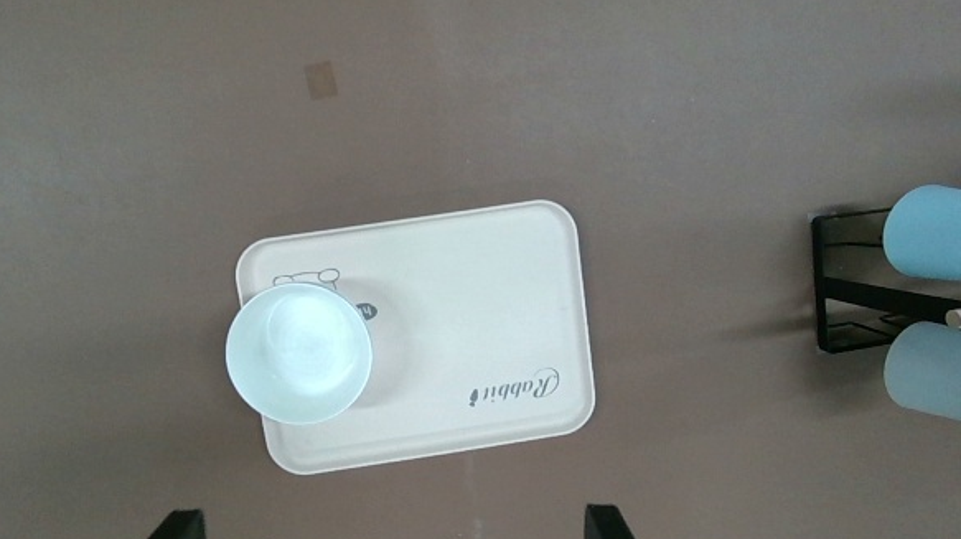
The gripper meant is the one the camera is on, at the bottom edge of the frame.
How far past the fingertips, in the pointing direction, is the light blue cup at pixel (299,340)? (Unit: cm) Round it. Answer: 40 cm
How far do I shift left or right to line up with the light blue cup at pixel (299,340)? (Unit: cm) Round it. Answer: 11 cm to the left
